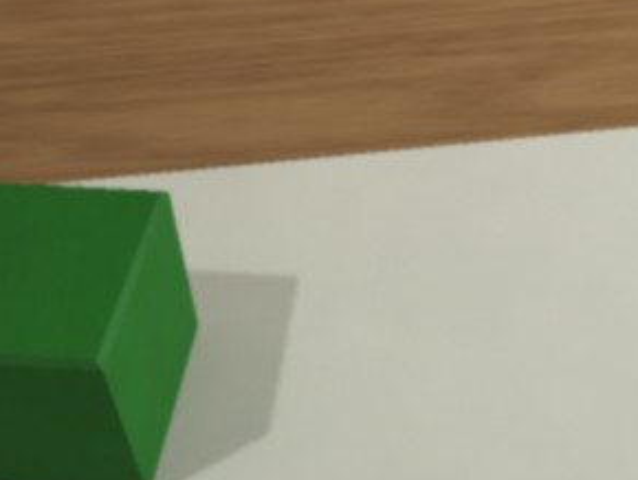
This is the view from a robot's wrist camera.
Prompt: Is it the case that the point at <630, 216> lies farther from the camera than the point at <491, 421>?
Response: Yes

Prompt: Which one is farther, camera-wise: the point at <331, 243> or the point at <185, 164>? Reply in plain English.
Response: The point at <185, 164> is deeper.

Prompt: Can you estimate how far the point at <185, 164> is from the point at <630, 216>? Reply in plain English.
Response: Around 18.3 inches.

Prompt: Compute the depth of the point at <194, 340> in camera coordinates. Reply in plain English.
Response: Roughly 8.1 inches.

